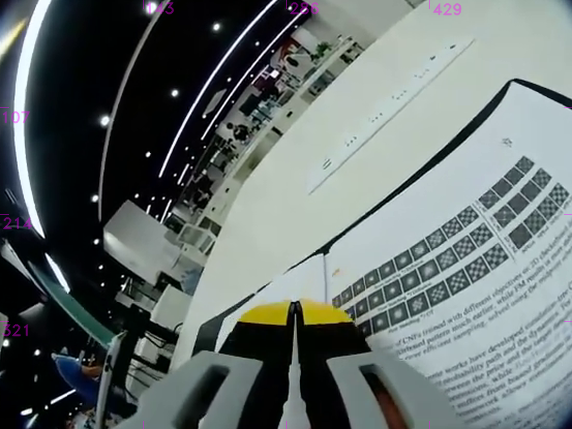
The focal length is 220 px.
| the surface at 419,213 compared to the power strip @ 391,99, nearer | The surface at 419,213 |
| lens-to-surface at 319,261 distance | 17.2 cm |
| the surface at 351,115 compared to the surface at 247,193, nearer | The surface at 351,115 |
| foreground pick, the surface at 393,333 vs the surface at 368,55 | The surface at 393,333 |
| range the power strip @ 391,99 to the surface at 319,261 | 22.7 cm |
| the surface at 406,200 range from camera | 12.4 cm |
